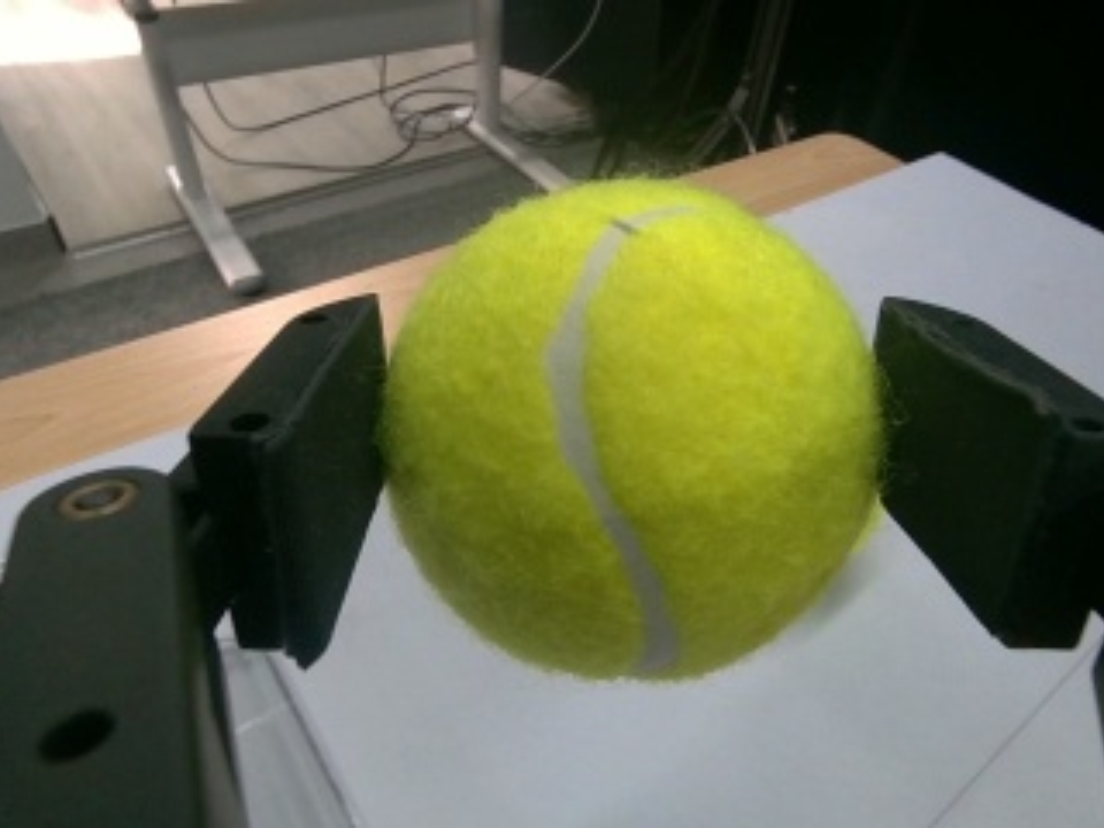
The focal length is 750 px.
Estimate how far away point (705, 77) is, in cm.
174.8
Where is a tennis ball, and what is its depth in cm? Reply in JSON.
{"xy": [633, 405], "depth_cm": 8.5}
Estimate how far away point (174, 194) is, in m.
1.692
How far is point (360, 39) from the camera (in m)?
1.660
